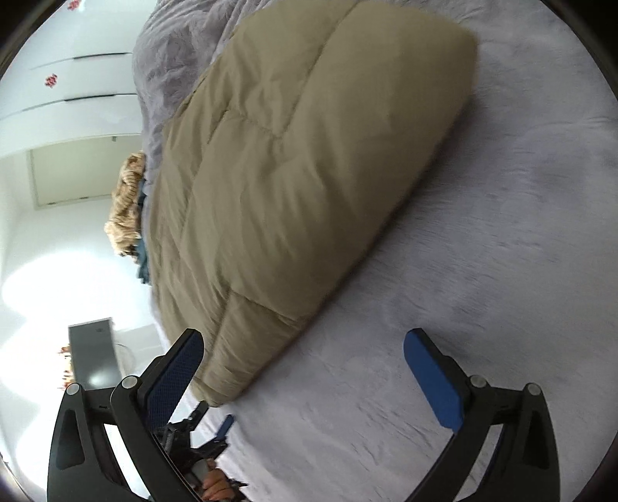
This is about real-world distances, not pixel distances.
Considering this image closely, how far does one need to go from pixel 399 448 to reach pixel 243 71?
240 mm

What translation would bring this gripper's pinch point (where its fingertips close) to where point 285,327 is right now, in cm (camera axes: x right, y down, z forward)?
(-1.2, 0.5, 2.1)

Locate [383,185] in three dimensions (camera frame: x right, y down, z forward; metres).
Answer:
(0.033, -0.032, 0.090)

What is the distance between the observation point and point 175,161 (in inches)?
6.38

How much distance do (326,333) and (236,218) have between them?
0.290ft

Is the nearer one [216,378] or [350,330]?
[350,330]

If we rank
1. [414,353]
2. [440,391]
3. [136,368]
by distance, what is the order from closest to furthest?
[440,391] < [414,353] < [136,368]

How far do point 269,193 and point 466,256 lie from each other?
0.305 feet

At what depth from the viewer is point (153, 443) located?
1.49 inches

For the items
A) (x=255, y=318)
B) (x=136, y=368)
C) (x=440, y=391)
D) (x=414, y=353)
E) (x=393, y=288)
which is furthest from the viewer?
(x=136, y=368)

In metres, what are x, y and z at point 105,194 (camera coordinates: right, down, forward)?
(-2.567, -0.907, 2.205)

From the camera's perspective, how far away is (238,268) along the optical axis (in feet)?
0.432

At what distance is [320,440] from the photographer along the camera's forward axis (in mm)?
158

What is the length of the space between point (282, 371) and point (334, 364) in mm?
72

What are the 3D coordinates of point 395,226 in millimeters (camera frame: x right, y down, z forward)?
(44, -18, 108)

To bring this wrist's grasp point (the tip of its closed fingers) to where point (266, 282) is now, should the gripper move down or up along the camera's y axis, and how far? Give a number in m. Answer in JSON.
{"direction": "up", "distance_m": 0.027}

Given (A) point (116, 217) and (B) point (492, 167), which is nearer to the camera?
(B) point (492, 167)

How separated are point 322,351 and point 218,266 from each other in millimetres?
87

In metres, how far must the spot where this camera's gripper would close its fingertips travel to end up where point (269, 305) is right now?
0.025

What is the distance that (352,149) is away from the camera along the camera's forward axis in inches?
3.47

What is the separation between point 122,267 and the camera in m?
1.781

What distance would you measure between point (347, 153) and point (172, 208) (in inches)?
6.21

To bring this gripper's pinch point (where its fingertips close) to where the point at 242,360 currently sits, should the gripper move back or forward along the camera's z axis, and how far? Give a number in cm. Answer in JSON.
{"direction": "forward", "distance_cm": 5.0}

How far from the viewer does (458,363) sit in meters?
0.079

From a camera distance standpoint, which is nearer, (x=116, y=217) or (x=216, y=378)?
(x=216, y=378)

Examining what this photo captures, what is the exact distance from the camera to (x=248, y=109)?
0.360 ft

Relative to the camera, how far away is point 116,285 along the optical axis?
64.39 inches
